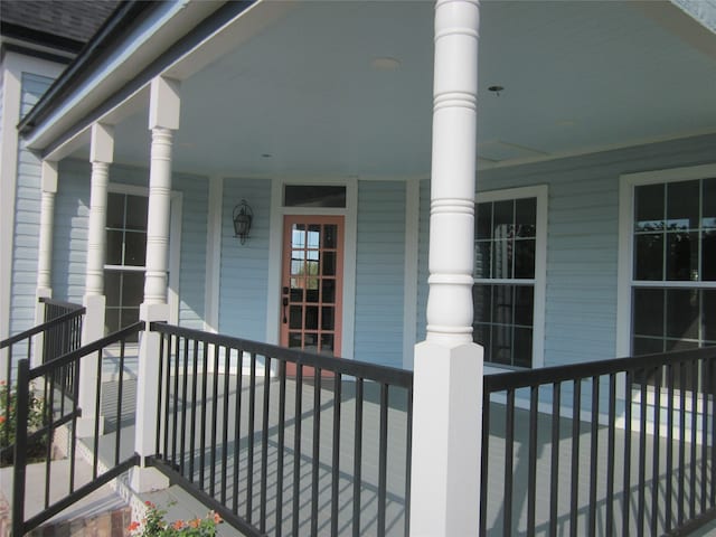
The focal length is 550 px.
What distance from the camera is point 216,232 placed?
671cm

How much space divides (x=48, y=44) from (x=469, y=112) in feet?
18.4

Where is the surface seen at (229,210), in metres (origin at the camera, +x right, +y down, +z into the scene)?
(-1.56, -0.70, 6.71)

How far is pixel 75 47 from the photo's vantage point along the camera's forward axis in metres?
5.70

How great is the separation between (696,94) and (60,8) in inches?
252

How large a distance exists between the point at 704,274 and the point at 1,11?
676 centimetres

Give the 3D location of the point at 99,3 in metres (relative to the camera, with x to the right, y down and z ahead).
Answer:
(-3.35, -3.42, 7.12)

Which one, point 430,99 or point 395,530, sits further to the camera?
point 430,99

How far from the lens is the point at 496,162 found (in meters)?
5.48

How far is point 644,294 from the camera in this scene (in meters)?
4.51

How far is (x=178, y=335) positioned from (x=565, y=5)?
2.49 m

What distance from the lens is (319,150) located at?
5.29m

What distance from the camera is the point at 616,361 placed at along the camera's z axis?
83.0 inches

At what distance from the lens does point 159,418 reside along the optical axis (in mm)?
3180

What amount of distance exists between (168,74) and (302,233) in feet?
11.8

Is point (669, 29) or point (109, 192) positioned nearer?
point (669, 29)

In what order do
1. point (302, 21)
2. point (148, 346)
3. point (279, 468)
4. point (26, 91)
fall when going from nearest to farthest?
1. point (279, 468)
2. point (302, 21)
3. point (148, 346)
4. point (26, 91)

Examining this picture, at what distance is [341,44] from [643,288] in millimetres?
3219

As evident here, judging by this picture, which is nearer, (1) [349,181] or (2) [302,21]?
(2) [302,21]

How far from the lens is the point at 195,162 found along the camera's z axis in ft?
20.0

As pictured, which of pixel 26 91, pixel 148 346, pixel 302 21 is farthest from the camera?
pixel 26 91

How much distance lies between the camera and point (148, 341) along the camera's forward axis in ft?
10.5

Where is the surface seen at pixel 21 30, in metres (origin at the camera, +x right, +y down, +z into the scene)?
(-3.29, -2.33, 5.39)
